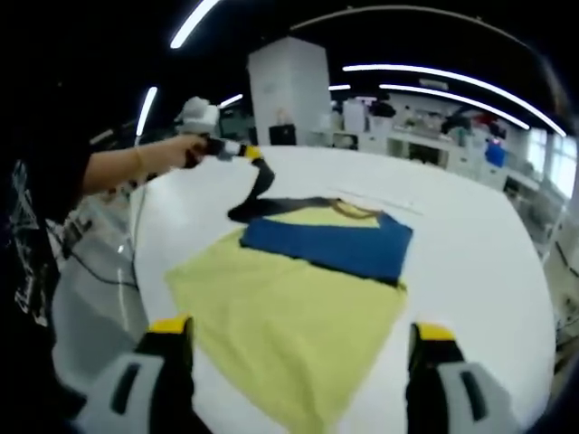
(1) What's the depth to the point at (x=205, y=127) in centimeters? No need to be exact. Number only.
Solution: 28
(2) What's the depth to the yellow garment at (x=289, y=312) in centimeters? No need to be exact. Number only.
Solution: 24
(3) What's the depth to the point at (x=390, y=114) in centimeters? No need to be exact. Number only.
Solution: 336
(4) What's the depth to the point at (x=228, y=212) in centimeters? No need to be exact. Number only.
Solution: 50
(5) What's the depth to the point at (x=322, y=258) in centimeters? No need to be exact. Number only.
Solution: 31
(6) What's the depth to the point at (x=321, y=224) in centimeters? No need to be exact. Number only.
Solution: 40
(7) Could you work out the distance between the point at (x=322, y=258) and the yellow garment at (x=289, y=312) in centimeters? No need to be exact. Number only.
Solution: 11
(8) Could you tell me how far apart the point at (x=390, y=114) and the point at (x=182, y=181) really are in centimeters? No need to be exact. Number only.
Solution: 447
